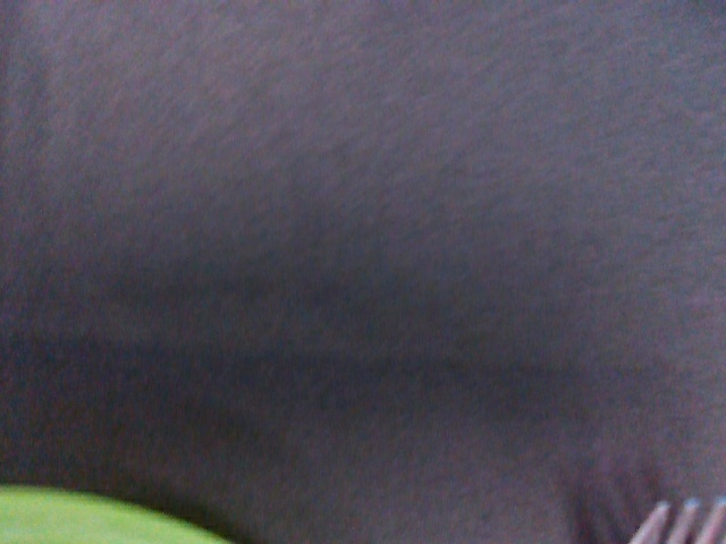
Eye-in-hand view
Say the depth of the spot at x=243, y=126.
roughly 15.0cm

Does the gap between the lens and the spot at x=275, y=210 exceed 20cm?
no

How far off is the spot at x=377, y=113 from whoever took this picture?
roughly 14.9cm

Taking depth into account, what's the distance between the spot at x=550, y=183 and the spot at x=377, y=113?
roughly 4.0cm

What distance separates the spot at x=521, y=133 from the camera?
roughly 14.8cm

